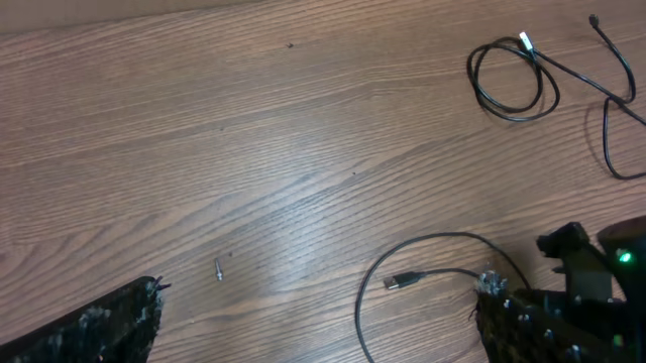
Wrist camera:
Q1. Determine the distance from point [361, 338] to point [495, 47]. Answer in m. Number only.
A1. 0.464

Q2. Say which is nearer to the lens: point [607, 22] or point [409, 114].
A2. point [409, 114]

Q3. please estimate depth for point [106, 44]
Answer in m. Number only.
A3. 0.402

